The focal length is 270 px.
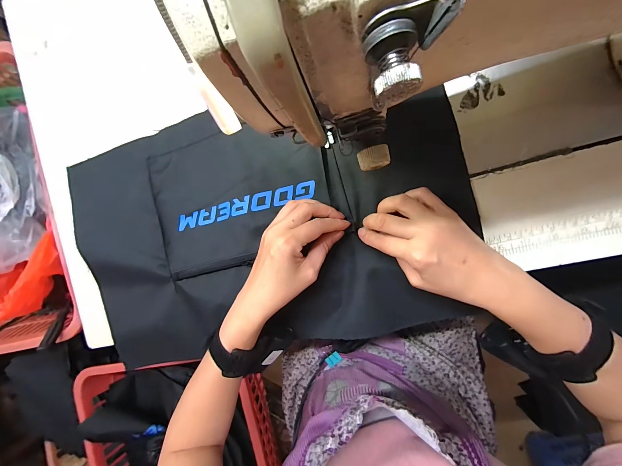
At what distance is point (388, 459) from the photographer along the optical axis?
268 mm

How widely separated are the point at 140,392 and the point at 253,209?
567 millimetres

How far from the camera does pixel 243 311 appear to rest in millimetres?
283

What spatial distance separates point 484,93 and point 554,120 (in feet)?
0.243

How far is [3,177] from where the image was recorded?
1.166 feet

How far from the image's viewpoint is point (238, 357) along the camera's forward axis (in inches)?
11.11

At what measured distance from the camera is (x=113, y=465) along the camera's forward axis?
1.852 feet

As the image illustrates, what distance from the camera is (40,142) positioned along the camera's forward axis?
406 mm

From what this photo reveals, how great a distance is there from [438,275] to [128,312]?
1.312ft

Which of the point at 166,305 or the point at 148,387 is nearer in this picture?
the point at 166,305

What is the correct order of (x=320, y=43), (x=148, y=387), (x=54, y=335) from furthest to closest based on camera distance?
(x=148, y=387) > (x=54, y=335) > (x=320, y=43)

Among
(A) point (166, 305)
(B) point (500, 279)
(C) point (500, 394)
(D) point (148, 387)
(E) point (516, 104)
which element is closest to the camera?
(B) point (500, 279)

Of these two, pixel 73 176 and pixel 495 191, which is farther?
pixel 73 176

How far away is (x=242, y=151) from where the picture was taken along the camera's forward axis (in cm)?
32.7

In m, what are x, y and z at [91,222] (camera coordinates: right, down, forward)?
(-0.303, -0.015, 0.374)

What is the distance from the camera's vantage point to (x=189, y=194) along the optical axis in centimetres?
34.4

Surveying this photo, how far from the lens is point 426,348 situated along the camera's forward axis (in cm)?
45.3

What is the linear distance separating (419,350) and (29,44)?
2.456 feet

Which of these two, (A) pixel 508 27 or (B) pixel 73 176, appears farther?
(B) pixel 73 176

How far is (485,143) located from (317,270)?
0.221m

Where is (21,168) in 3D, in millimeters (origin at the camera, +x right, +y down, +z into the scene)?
(-495, -111, 464)

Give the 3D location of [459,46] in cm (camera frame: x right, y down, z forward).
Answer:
(5.9, -7.4, 10.7)

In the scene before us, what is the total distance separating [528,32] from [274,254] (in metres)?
0.220
